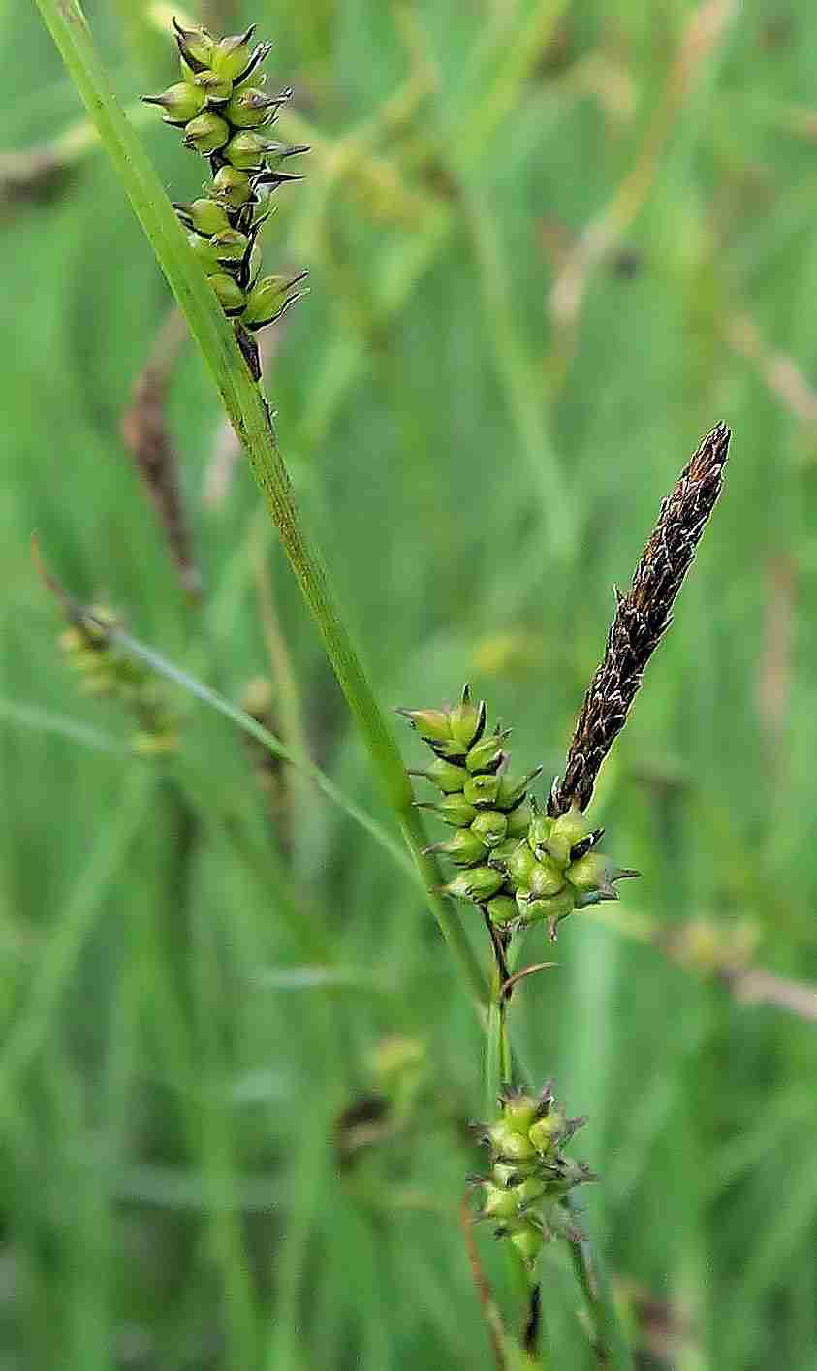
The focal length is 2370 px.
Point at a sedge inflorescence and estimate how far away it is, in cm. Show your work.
Pixel: (235, 175)
Endpoints: (205, 29), (258, 374)
Apparent span = √((258 − 205)² + (374 − 29)²) = 349 px
Real span ≈ 1.8 cm
Depth = focal length × real span / apparent span = 2370 × 1.8 / 349 = 12.2 cm
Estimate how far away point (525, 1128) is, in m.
0.138
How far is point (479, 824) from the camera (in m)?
0.133
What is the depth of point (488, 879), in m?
0.132
